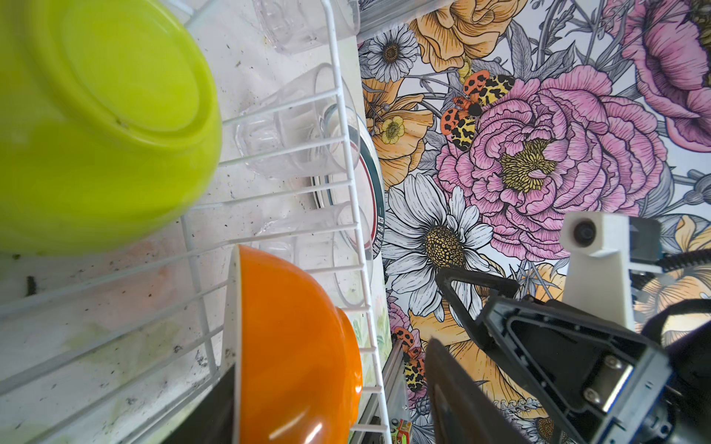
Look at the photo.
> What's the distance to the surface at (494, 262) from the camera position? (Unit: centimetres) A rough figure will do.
53 centimetres
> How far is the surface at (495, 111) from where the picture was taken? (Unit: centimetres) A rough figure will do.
51 centimetres
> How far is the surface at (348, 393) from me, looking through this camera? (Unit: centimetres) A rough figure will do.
8 centimetres
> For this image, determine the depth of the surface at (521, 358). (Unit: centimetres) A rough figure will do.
15 centimetres
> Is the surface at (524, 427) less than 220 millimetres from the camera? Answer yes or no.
no
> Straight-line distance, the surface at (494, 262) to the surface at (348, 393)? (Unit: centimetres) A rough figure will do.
55 centimetres
